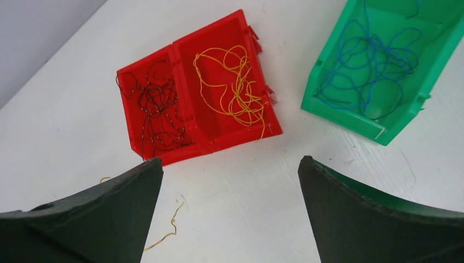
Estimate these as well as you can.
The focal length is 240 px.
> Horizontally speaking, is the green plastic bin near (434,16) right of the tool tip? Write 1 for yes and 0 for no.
1
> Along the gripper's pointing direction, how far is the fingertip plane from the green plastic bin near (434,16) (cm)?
21.3
